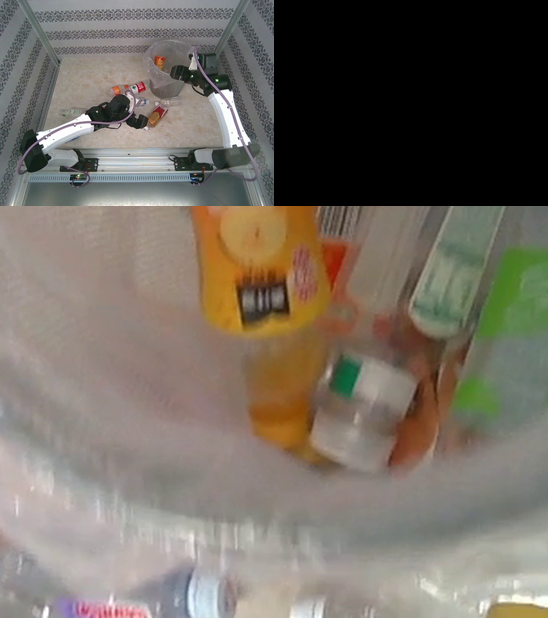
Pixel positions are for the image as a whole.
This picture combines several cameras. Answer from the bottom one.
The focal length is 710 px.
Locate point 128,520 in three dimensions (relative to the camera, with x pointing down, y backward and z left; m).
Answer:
(0.022, -0.147, 0.031)

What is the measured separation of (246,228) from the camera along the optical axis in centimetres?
29.3

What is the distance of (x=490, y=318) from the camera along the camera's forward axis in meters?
0.296

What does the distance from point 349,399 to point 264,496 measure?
20.9cm

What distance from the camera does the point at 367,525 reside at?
0.425 feet

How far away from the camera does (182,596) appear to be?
0.390m

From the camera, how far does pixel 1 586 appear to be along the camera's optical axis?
44.7 centimetres

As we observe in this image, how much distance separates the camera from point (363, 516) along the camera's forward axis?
0.131m

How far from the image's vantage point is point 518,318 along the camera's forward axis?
0.289 metres

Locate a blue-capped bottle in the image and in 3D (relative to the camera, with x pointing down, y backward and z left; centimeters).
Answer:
(137,609), at (10.8, -38.8, 7.5)

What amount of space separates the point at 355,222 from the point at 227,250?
0.098 meters

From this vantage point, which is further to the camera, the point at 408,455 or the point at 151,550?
the point at 408,455

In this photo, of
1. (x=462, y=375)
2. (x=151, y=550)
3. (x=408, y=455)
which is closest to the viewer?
(x=151, y=550)

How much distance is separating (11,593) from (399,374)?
11.22 inches

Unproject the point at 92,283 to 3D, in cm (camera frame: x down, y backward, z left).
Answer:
(-5.1, -27.5, 7.2)

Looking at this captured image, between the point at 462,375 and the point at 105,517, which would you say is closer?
the point at 105,517

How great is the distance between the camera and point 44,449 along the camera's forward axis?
15.7cm

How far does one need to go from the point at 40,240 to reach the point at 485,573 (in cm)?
28.0

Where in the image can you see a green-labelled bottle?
(539, 318)
